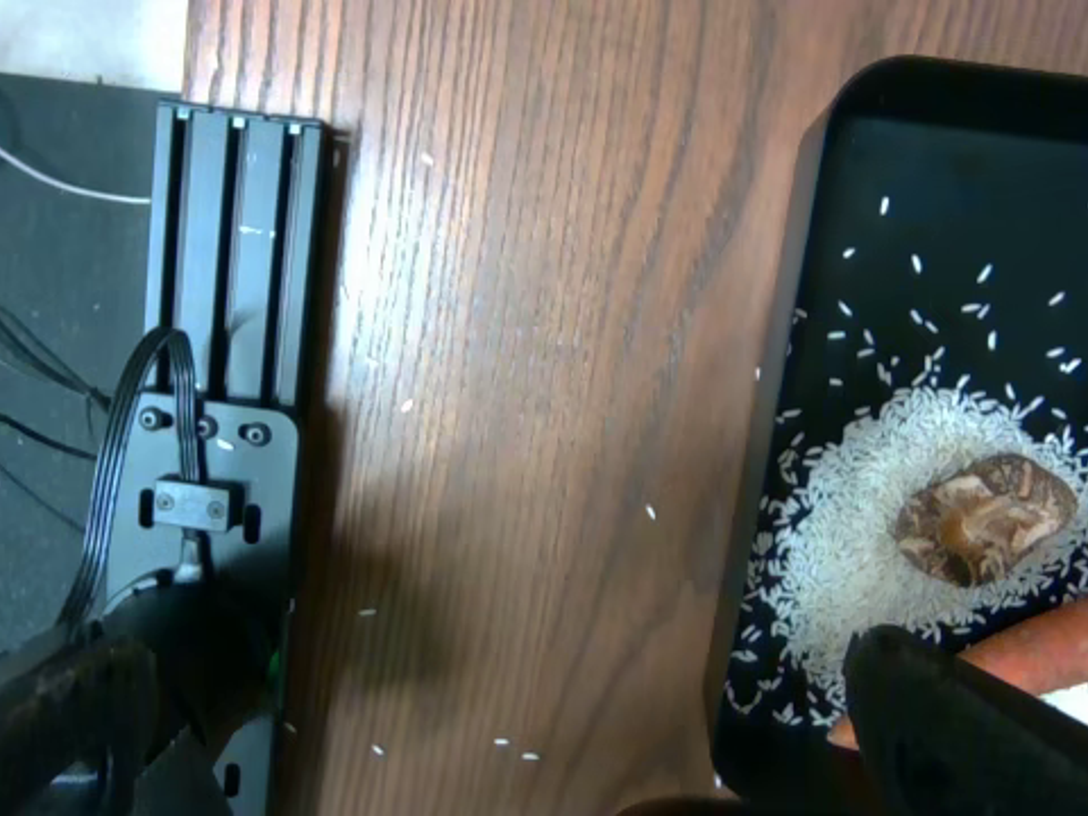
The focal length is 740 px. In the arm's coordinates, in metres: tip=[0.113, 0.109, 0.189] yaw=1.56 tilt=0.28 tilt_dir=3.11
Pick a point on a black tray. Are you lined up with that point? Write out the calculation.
Black tray: pixel (1048, 173)
Where the gripper would land: (496, 406)
Offset right in the image ≈ 0.203 m
Offset up in the image ≈ 0.090 m
Image right, in the arm's axes = (cos(yaw), sin(yaw)) = (cos(1.56), sin(1.56)) = (0.011, 1.000)
Image up, in the arm's axes = (-sin(yaw), cos(yaw)) = (-1.000, 0.011)
Move = offset right × image right + offset up × image up = 0.203 × (0.011, 1.000) + 0.090 × (-1.000, 0.011) = (-0.088, 0.204) m
New position = tip + move = (0.113, 0.109) + (-0.088, 0.204) = (0.025, 0.313) m
Distance to move = √((-0.088)² + 0.204²) = 0.222 m
Lined up (within 0.02 m)? 0.222 ≥ 0.02, so no
